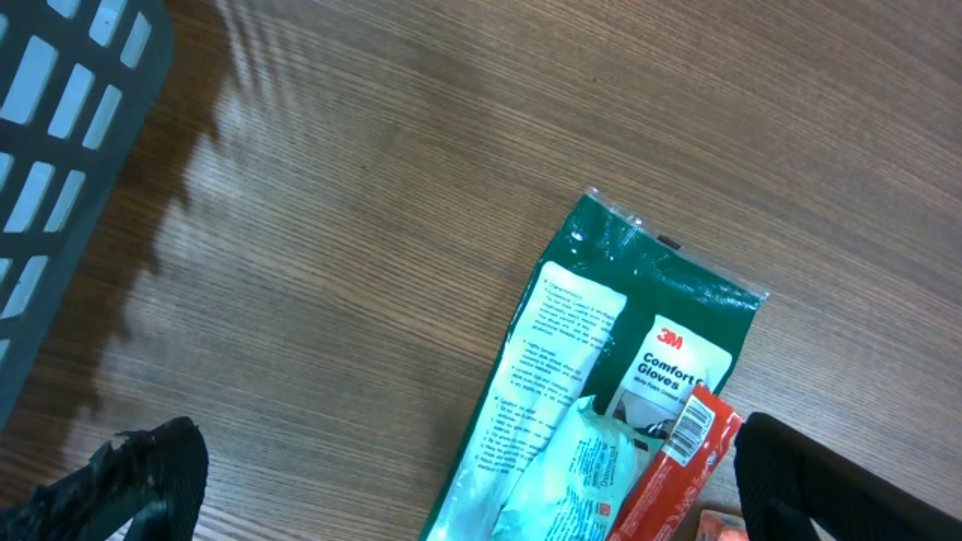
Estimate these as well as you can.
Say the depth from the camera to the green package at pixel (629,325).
27.1 cm
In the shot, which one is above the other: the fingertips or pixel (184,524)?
the fingertips
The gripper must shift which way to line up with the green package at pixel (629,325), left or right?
right
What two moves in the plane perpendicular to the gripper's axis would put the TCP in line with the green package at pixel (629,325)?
right 8.2 cm, down 7.4 cm
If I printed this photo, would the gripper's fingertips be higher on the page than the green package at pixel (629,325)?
no
